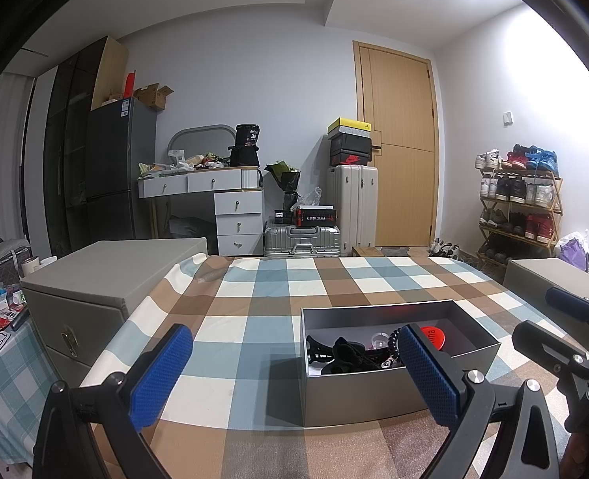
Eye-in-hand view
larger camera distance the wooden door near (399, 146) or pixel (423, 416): wooden door near (399, 146)
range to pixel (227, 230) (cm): 170
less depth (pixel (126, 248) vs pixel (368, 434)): pixel (368, 434)
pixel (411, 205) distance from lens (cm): 225
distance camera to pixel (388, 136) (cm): 207
